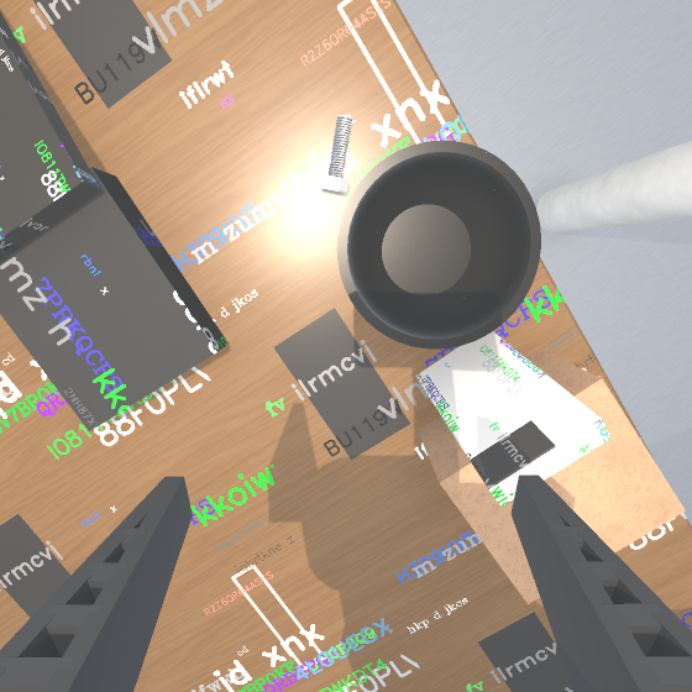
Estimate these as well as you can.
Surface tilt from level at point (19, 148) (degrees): 13
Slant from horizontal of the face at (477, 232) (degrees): 42
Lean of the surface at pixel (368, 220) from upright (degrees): 36
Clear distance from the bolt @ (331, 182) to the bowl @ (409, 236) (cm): 1.5
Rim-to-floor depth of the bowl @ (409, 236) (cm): 3.3
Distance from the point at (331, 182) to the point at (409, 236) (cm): 4.8
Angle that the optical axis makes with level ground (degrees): 79
